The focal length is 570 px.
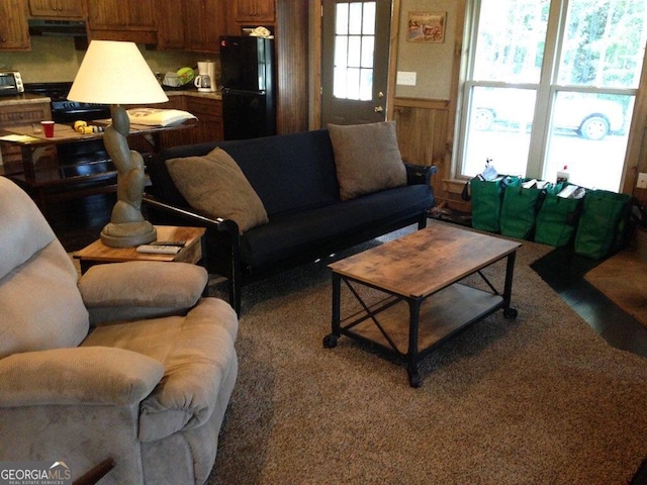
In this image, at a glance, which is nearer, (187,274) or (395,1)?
(187,274)

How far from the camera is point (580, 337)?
2924mm

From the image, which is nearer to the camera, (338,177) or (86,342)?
(86,342)

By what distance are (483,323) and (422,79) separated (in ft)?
8.82

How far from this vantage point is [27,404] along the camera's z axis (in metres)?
1.54

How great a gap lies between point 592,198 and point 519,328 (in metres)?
1.57

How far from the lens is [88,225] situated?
176 inches

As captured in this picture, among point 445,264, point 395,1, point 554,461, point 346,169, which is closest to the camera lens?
point 554,461

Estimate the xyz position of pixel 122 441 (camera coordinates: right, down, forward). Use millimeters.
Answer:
(-571, 565, 1618)

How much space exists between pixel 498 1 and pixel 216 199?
301cm

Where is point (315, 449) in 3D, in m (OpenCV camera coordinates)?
(-0.03, 0.76, 2.10)

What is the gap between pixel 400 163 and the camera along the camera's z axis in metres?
4.18

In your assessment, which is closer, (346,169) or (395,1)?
(346,169)

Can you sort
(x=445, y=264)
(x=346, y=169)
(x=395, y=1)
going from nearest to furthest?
(x=445, y=264)
(x=346, y=169)
(x=395, y=1)

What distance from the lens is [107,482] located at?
1666 millimetres

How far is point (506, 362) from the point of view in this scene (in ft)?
8.80

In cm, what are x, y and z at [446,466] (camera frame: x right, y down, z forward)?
(44, 80, 202)

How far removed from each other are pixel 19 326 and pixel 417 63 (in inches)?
162

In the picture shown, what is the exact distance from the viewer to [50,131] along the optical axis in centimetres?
400

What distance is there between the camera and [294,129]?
5863 millimetres

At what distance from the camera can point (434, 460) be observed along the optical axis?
2.04 metres

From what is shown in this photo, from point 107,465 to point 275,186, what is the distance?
226cm

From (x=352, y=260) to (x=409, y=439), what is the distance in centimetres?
90
